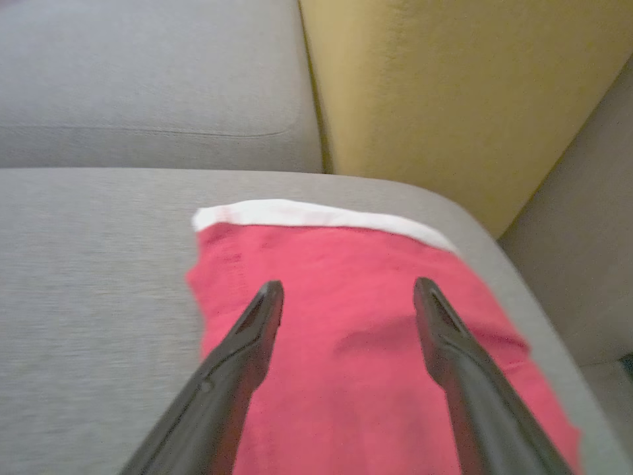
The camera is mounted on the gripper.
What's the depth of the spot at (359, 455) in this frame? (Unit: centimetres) Around 14.0 centimetres
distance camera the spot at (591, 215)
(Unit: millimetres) Around 401 millimetres
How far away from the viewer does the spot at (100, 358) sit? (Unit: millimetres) Around 163 millimetres
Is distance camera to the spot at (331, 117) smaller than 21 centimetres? No
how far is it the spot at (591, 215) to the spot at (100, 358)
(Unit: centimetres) Around 53.7 centimetres
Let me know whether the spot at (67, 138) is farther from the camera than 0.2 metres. Yes
